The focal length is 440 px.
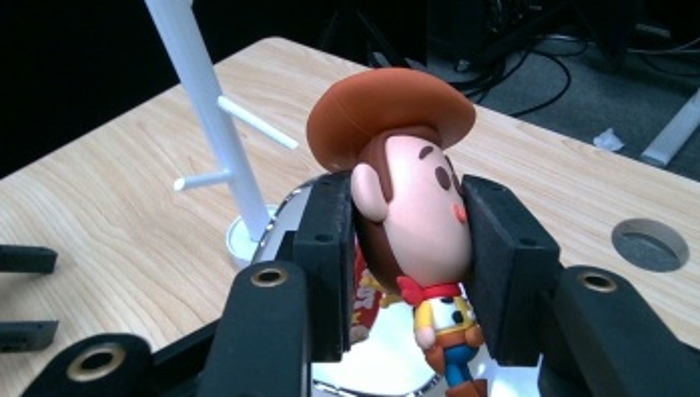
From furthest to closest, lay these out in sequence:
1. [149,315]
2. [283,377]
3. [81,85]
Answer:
[81,85]
[149,315]
[283,377]

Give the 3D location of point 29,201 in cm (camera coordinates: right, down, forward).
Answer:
(-31.9, 0.3, 44.8)

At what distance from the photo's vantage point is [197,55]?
0.790 ft

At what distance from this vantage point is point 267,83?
1.785ft

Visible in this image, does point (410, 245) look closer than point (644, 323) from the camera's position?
No

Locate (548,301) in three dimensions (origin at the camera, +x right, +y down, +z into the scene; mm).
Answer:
(33, 17, 72)

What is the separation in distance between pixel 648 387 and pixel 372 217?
0.185ft

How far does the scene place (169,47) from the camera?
0.769 ft

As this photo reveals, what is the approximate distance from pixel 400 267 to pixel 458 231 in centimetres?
1.4

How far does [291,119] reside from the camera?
481 mm

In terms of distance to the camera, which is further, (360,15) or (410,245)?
(360,15)

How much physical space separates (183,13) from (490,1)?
1.549 meters

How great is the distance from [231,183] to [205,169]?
156mm

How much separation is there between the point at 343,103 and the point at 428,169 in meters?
0.024

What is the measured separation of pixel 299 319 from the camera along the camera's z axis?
0.061m

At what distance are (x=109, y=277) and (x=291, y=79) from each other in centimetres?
30.3

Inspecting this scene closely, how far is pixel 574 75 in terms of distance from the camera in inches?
61.63

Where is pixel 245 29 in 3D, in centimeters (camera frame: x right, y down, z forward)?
(-27.5, -45.1, 116.9)

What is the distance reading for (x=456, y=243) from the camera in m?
0.089

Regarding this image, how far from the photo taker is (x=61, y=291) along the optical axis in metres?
0.358

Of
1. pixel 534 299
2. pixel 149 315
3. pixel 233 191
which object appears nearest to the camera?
pixel 534 299

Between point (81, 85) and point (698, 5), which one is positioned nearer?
point (81, 85)

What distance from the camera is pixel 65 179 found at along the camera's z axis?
46.6 cm
